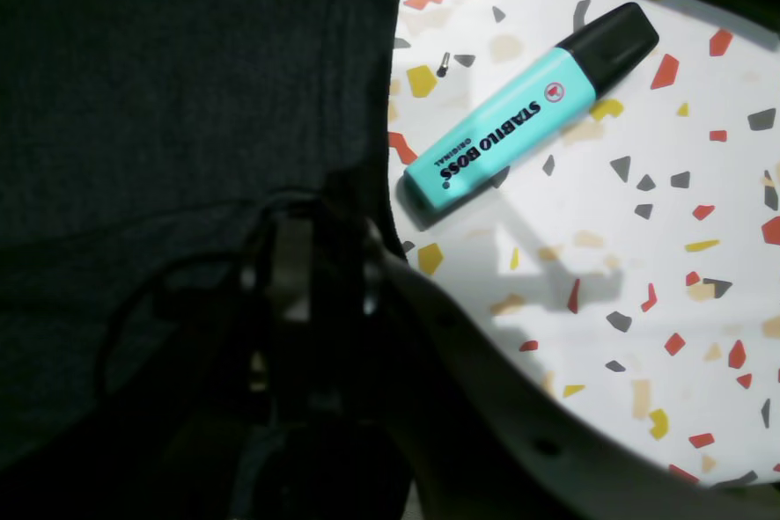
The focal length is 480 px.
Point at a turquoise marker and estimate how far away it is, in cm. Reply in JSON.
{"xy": [550, 94], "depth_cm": 18.3}
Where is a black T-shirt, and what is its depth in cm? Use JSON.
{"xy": [45, 107], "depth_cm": 18.9}
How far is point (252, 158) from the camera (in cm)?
19.5
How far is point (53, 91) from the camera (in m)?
0.19
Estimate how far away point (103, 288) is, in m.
0.20
